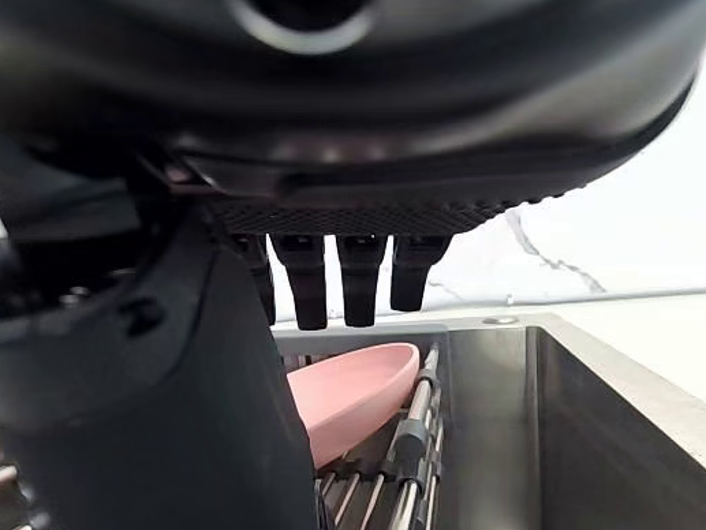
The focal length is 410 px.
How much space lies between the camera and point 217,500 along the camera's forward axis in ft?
0.200

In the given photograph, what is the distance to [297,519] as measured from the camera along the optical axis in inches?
2.86

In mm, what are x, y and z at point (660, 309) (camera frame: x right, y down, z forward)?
(305, 45, 411)

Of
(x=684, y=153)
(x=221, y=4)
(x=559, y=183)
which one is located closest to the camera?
(x=221, y=4)

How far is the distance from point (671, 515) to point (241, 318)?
14.5 cm

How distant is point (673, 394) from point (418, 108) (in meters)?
0.161

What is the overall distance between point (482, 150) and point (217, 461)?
60mm

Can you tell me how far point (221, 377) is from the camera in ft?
0.195

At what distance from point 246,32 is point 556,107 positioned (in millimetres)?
40

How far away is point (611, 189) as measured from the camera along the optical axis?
43.5cm

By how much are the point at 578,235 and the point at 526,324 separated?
0.198m

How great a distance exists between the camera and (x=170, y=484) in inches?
2.24

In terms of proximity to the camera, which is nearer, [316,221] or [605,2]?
[605,2]

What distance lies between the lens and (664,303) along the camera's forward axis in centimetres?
41.7

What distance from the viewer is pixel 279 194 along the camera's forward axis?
0.063m

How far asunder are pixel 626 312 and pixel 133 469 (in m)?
0.475

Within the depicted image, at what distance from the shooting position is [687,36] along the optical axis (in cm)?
4.9

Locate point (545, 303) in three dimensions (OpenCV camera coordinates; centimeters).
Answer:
(20.7, 4.3, 44.5)

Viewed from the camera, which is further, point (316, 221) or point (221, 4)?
point (316, 221)

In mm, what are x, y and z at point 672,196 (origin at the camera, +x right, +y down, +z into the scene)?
(318, -68, 419)

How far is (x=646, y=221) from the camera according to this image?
0.428m

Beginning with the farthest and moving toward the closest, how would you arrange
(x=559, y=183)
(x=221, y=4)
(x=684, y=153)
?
1. (x=684, y=153)
2. (x=559, y=183)
3. (x=221, y=4)
